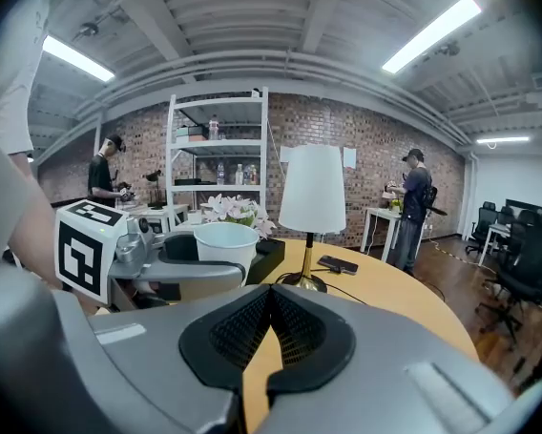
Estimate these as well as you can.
* **distance camera to pixel (238, 183):** 1.37 m
* **distance pixel (177, 269) to pixel (238, 183):** 1.34 m
* **pixel (361, 135) distance from viewpoint:** 1.80 m
* **nearer the camera, pixel (326, 160) or pixel (179, 115):** pixel (326, 160)
* **real distance pixel (361, 135) to pixel (344, 234):** 1.55 m
* **pixel (148, 152) camera distance:** 1.70 m
